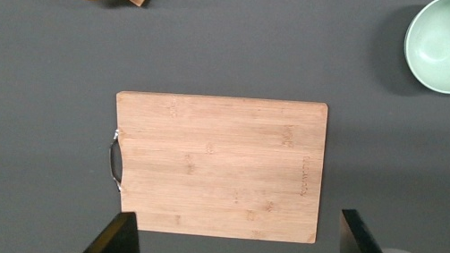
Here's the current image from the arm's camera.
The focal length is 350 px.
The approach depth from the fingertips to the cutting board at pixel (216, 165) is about 39.0 cm.
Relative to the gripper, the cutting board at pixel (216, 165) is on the left.
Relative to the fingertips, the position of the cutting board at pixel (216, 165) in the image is higher.
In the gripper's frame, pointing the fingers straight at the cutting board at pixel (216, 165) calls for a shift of 6.3 cm to the left and 7.5 cm down.
